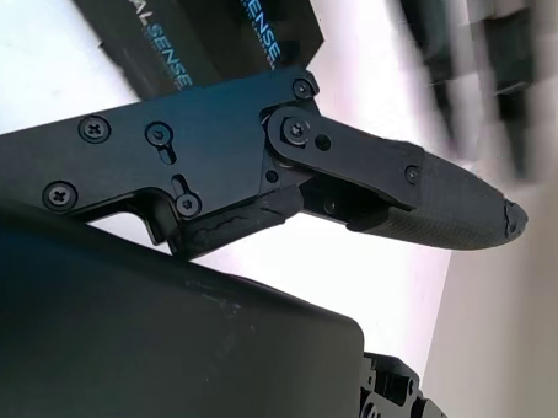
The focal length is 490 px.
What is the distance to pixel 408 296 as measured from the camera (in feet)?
2.113

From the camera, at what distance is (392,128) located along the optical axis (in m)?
0.536

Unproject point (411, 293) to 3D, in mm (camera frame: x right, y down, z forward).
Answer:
(180, 115, 648)

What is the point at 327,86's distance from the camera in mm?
398

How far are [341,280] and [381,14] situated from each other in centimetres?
27.3

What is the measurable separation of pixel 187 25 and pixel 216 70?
0.078ft

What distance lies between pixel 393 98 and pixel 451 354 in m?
0.452

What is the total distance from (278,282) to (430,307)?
18.57 inches

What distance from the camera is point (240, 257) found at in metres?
0.314

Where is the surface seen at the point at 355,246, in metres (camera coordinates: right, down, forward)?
(0.076, 0.037, 0.473)

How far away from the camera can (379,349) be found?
0.560m

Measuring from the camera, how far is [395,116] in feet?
1.761

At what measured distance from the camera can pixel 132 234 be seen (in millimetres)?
240

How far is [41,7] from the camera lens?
19.7 centimetres

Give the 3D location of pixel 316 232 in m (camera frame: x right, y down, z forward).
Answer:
(0.032, 0.020, 0.401)

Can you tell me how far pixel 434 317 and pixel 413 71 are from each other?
40.6cm

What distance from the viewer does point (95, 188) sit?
0.235 feet
